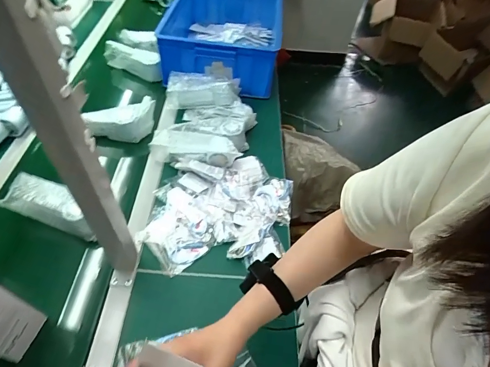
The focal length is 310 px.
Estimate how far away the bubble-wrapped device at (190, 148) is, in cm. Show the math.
Endpoints: (149, 145), (241, 153)
True size ≈ 22.5 cm
Apparent size = √((241 - 149)² + (153 - 145)²) = 92 px
Distance = focal length · true size / apparent size = 310 · 22.5 / 92 = 75.8 cm
